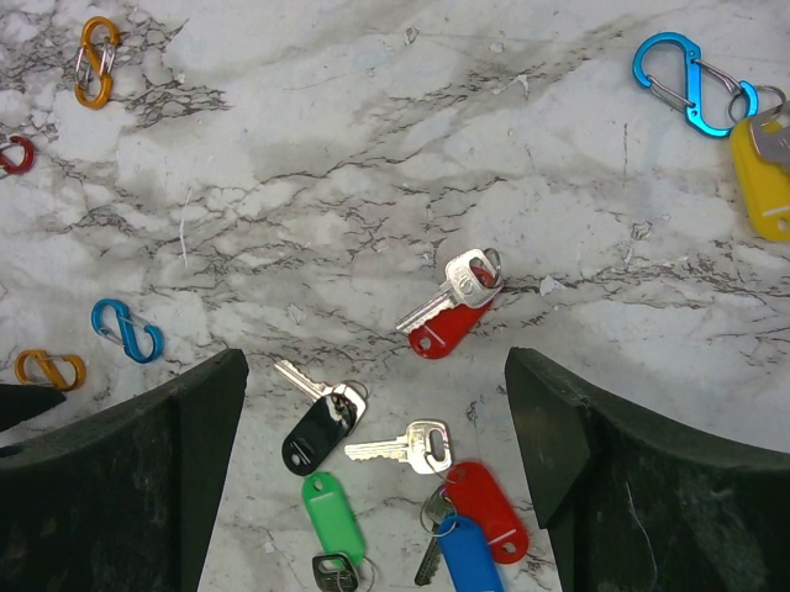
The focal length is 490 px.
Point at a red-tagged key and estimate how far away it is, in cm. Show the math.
Location: (475, 493)
Edge pixels: (456, 465), (518, 560)
Span in the image = sqrt((518 - 456)^2 + (560 - 465)^2) = 113 px
True span ≈ 4.9 cm
Distance = focal length * true span / span in the image = 490 * 4.9 / 113 = 21.2 cm
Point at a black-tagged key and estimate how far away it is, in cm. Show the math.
Location: (330, 418)
Edge pixels: (301, 419), (334, 448)
Span in the image = sqrt((334 - 301)^2 + (448 - 419)^2) = 44 px
True span ≈ 2.2 cm
Distance = focal length * true span / span in the image = 490 * 2.2 / 44 = 24.5 cm
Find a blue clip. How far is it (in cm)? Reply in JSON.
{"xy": [127, 321], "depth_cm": 27.1}
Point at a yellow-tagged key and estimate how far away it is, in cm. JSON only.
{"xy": [763, 179], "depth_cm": 18.0}
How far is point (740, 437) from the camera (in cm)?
18.9
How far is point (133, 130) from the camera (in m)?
0.276
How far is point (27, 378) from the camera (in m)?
0.300
